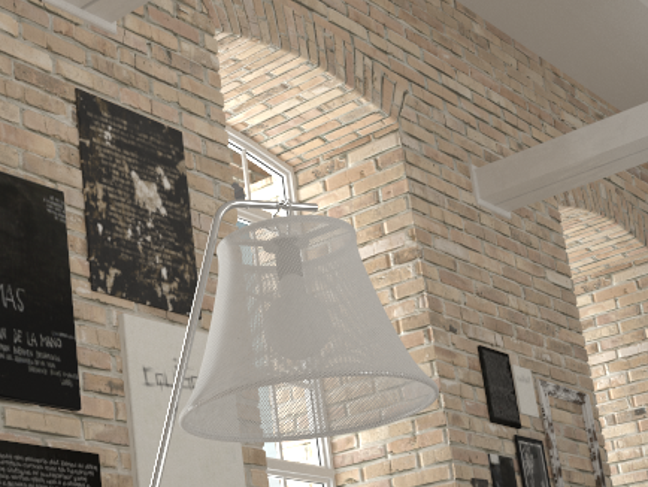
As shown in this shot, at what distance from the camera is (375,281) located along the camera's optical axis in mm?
6696

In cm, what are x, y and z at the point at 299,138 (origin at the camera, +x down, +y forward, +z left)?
(-54, 692, 13)

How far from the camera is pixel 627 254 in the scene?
9340 mm

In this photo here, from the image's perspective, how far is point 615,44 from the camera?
8.72 metres

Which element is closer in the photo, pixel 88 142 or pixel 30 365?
pixel 30 365

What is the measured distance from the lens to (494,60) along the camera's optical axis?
811 cm

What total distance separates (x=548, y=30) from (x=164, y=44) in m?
3.67

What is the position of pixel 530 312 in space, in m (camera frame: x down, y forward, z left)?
(0.38, 7.43, -1.10)

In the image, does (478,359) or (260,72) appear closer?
(260,72)

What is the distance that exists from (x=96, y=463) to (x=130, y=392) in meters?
0.33

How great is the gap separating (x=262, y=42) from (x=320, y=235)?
381cm

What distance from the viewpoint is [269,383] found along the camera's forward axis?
83.1 inches

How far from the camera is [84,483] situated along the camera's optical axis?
417cm

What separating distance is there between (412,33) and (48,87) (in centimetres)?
303

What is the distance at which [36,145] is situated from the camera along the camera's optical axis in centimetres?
453

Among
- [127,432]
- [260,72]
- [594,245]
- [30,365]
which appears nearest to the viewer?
[30,365]

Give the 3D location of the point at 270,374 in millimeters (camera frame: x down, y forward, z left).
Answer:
(208, 2121, 85)

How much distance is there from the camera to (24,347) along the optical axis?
4142 mm

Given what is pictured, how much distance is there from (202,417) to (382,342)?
1.28ft

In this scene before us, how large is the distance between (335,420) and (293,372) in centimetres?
43

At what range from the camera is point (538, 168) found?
7.15 metres

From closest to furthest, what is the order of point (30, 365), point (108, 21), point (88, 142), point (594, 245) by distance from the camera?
point (30, 365) → point (88, 142) → point (108, 21) → point (594, 245)

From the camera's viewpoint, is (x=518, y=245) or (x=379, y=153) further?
(x=518, y=245)
